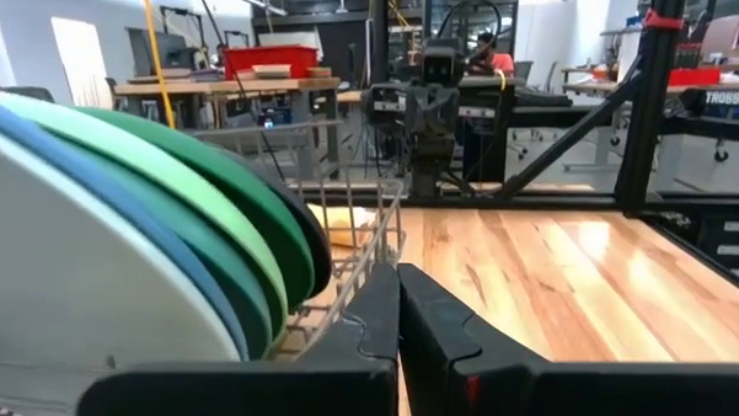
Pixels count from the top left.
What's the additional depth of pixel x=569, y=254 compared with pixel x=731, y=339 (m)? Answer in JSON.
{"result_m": 0.180}
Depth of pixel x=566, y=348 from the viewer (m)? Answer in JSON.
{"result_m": 0.368}
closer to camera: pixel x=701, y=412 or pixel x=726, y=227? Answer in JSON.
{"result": "pixel x=701, y=412"}
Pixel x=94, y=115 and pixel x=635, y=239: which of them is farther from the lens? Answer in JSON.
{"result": "pixel x=635, y=239"}
